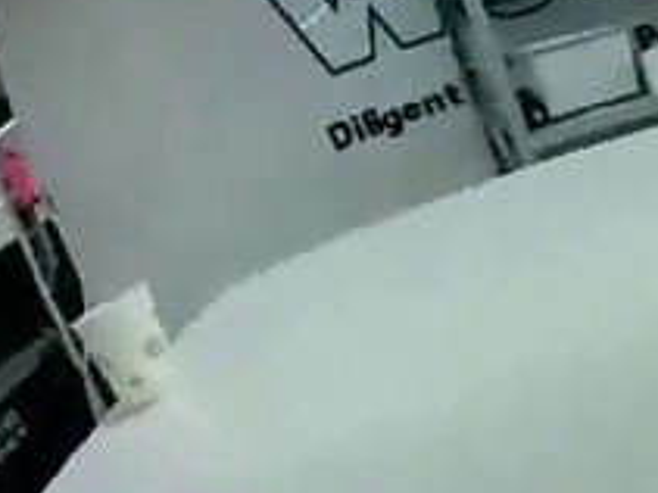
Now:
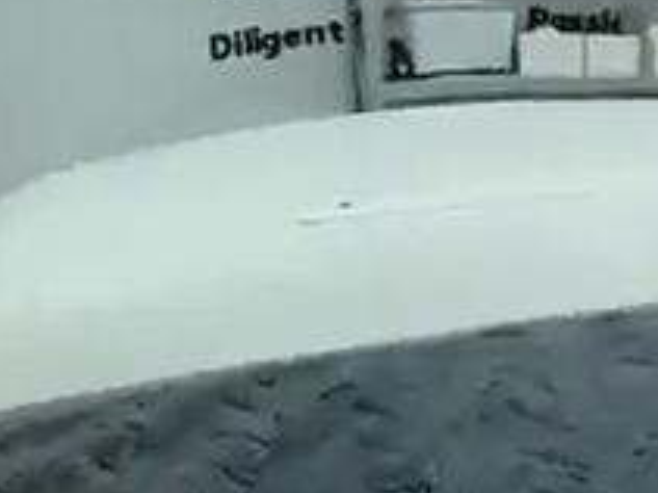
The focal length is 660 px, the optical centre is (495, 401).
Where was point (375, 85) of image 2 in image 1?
[520, 137]
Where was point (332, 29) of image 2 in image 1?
[449, 93]
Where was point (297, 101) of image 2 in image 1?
[440, 171]
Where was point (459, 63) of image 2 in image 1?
[593, 97]
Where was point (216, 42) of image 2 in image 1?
[335, 131]
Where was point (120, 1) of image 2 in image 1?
[224, 113]
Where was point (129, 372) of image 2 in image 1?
out of view
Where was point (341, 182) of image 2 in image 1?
out of view
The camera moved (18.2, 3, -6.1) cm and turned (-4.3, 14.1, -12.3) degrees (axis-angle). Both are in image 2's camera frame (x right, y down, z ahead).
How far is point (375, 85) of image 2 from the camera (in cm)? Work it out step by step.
Match in image 1: (520, 137)
Lens distortion: too large to triangulate
Estimated depth ~ 189.8 cm
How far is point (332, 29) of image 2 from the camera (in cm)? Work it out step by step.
Match in image 1: (449, 93)
Lens distortion: too large to triangulate
Estimated depth ~ 225.8 cm
